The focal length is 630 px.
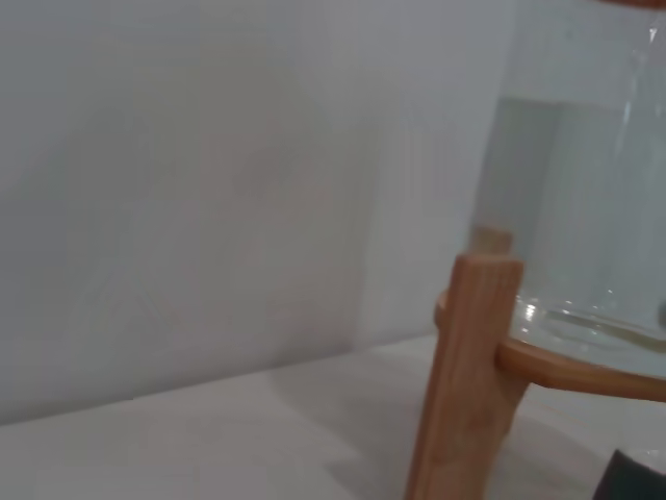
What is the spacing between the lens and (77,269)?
1.222 ft

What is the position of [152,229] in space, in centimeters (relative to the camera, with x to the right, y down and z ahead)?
(-10.8, -1.4, 39.5)

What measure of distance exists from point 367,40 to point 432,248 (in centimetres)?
21.7

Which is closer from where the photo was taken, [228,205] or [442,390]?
[442,390]

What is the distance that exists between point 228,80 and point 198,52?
26 millimetres

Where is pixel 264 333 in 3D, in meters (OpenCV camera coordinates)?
(-0.047, 0.062, 0.484)

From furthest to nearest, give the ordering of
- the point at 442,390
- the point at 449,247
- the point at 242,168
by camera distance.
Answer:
1. the point at 449,247
2. the point at 242,168
3. the point at 442,390

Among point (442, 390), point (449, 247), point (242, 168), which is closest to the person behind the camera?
point (442, 390)

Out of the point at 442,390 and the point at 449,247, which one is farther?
the point at 449,247

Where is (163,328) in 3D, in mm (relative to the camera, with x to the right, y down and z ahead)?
(-108, 51, 424)

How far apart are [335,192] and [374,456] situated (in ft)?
0.65

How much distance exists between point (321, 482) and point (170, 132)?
22.4cm

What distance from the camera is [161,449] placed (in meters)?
0.37

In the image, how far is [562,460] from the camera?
0.44 meters

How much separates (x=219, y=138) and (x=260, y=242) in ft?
0.28

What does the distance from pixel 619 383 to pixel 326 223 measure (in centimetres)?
25.7

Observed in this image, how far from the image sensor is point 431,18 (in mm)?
493

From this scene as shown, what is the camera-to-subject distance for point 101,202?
1.211 ft

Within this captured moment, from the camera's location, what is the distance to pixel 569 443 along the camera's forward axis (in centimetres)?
46.9

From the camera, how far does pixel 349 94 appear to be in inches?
18.24

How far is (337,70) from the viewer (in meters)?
0.45

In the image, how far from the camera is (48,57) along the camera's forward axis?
326mm

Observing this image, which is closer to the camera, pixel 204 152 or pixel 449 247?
pixel 204 152
